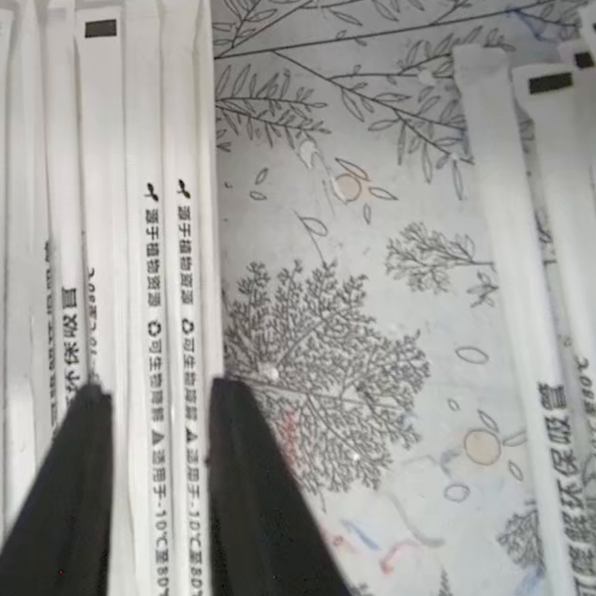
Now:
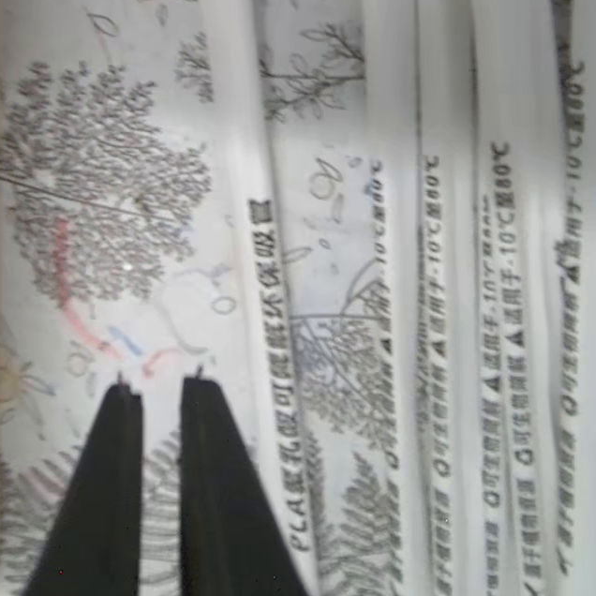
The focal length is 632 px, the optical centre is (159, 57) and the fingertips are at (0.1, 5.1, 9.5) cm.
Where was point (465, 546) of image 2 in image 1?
out of view
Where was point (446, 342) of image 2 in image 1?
out of view
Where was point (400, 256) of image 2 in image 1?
out of view
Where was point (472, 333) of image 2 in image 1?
out of view
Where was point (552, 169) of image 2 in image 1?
out of view
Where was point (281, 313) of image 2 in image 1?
[512, 499]
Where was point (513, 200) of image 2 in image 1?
out of view
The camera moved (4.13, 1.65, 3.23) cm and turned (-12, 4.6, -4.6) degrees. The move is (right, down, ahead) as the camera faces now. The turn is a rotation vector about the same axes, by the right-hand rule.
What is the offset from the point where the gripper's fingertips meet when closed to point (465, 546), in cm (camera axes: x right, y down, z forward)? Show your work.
Same point in image 1: out of view, so can't triangulate
Estimated depth ≈ 15.4 cm
Right of the camera ≈ 7.5 cm
Down from the camera ≈ 11.2 cm
Offset = (right, down, depth) - fingertips = (7.5, 11.2, 15.4) - (0.1, 5.1, 9.5) = (7.4, 6.1, 5.9) cm
Between the fingers? no
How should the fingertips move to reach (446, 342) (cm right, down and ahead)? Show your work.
Same point in image 1: out of view, so can't triangulate
Estimated depth ≈ 14.7 cm
Right of the camera ≈ 6.7 cm
Down from the camera ≈ 6.2 cm
Offset = (right, down, depth) - fingertips = (6.7, 6.2, 14.7) - (0.1, 5.1, 9.5) = (6.6, 1.1, 5.2) cm
Between the fingers? no
